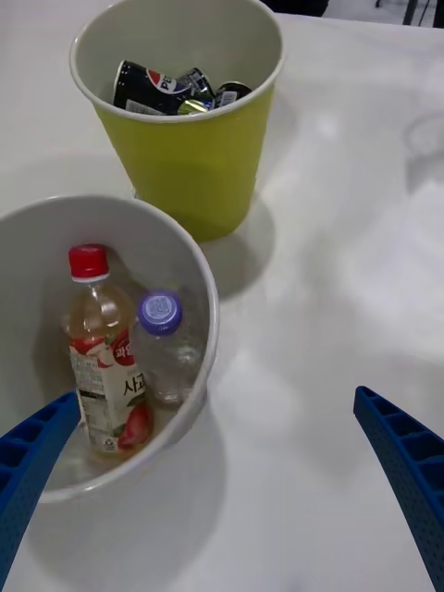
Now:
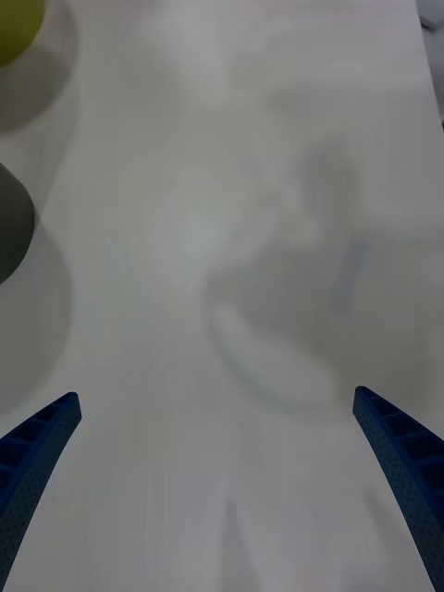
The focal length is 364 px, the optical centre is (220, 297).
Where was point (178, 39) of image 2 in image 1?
[360, 276]
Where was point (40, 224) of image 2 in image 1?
[207, 407]
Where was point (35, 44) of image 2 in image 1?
[234, 236]
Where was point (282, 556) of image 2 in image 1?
out of view
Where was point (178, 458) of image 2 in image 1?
out of view
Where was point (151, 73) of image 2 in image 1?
[332, 299]
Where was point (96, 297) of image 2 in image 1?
[248, 502]
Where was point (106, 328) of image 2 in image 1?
[252, 540]
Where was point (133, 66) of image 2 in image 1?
[317, 286]
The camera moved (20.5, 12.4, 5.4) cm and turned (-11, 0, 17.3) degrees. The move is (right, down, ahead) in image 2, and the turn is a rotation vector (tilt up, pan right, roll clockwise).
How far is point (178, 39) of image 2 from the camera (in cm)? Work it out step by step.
Same point in image 1: (360, 276)
Lens distortion: small
With the camera's turn undone = (360, 276) rotated by (11, 0, -17.3) degrees = (342, 162)
Disparity in x = 342 - 178 = 164 px
Pixels from centre = 342 - 220 = 122 px
Depth = (focal length · move right - pixels from centre · move ahead) / disparity = (364 · 20.5 - 122 · 5.4) / 164 = (7462 - 658.8) / 164 = 6803.2 / 164 = 41.5 cm
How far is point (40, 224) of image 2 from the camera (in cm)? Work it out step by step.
Same point in image 1: (207, 407)
Lens distortion: small
With the camera's turn undone = (207, 407) rotated by (11, 0, -17.3) degrees = (229, 334)
Disparity in x = 229 - 40 = 189 px
Pixels from centre = 229 - 220 = 9 px
Depth = (focal length · move right - pixels from centre · move ahead) / disparity = (364 · 20.5 - 9 · 5.4) / 189 = (7462 - 48.6) / 189 = 7413.4 / 189 = 39.2 cm
